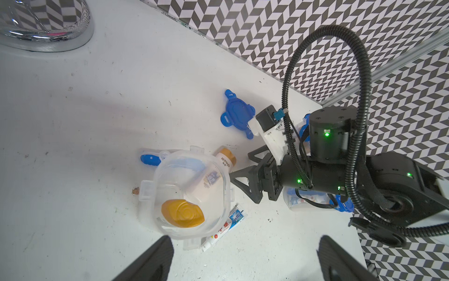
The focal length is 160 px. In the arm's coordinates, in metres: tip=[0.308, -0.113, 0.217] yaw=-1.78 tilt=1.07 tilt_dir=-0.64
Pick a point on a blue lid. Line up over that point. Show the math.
Blue lid: pixel (240, 112)
Where the gripper would land: (159, 235)
Offset right in the image: about 0.143 m
Offset up in the image: about 0.273 m
Image right, in the arm's axes = (cos(yaw), sin(yaw)) = (cos(-1.78), sin(-1.78)) = (-0.208, -0.978)
Image up, in the arm's axes = (-sin(yaw), cos(yaw)) = (0.978, -0.208)
Move = offset right * image right + offset up * image up = 0.143 * (-0.208, -0.978) + 0.273 * (0.978, -0.208) = (0.237, -0.197) m
Goal = tip + move = (0.308, -0.113) + (0.237, -0.197) = (0.545, -0.310) m
Distance to move = sqrt(0.237^2 + (-0.197)^2) = 0.308 m
Lined up to begin with (within 0.02 m)? 0.308 >= 0.02, so no
